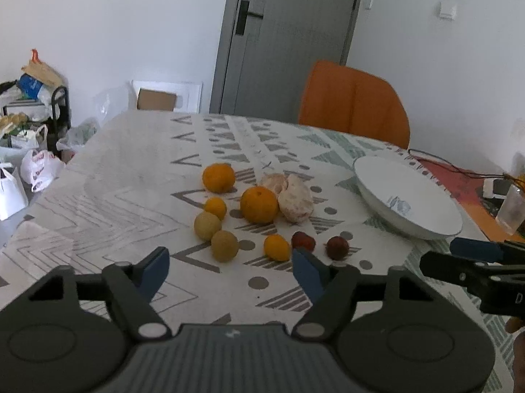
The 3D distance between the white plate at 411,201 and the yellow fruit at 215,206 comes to 33cm.
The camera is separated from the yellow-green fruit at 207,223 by 25cm.
